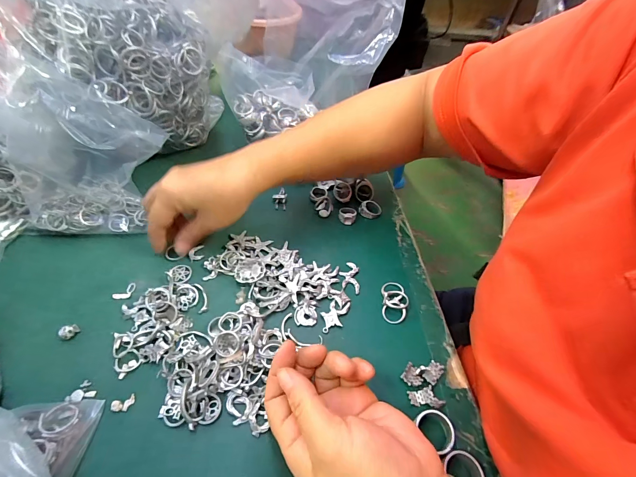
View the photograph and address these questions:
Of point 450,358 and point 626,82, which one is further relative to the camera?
point 450,358

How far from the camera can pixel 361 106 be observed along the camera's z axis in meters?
0.291

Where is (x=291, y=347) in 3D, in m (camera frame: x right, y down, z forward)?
(-0.019, 0.076, 0.213)

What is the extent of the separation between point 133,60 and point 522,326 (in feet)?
1.421

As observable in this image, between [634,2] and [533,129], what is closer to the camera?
[634,2]

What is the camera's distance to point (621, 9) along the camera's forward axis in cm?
16.4

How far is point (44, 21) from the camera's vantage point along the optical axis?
11.32 inches

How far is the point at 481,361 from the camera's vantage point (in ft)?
0.761

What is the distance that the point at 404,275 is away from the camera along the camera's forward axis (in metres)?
0.324

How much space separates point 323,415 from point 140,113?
1.147ft

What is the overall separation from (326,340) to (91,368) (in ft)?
0.632

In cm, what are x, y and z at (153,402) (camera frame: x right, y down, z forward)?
(-12.7, 12.6, 23.4)

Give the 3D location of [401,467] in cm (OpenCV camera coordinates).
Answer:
(4.2, 11.7, 15.5)

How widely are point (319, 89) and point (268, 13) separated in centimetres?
23.3

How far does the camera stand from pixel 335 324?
11.07 inches

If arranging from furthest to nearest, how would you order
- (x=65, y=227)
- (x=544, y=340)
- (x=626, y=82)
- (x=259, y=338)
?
(x=65, y=227) > (x=259, y=338) > (x=544, y=340) > (x=626, y=82)

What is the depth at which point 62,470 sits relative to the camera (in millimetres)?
202

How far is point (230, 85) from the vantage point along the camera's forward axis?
0.352 metres

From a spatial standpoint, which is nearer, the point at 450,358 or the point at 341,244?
the point at 450,358

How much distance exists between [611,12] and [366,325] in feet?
0.868

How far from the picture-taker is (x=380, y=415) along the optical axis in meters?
0.201

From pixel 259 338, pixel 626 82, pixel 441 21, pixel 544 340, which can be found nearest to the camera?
pixel 626 82

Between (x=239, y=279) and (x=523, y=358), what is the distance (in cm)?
23.6
